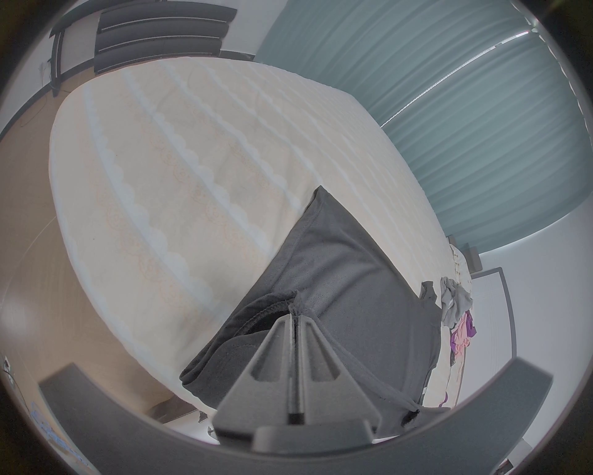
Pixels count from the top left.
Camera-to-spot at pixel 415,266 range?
15.6 in
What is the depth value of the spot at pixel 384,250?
12.1 in
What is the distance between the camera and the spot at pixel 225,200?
6.3 in
